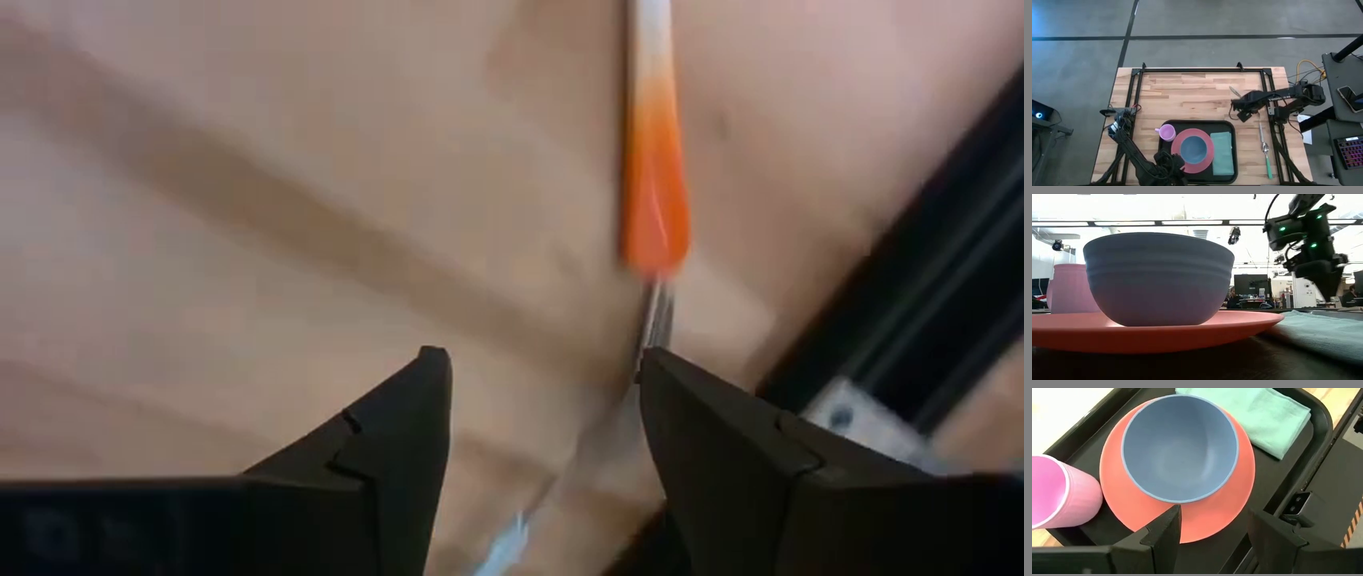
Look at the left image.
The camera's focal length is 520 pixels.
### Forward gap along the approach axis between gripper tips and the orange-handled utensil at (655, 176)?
2.1in

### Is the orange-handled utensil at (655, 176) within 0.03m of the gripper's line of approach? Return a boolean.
false

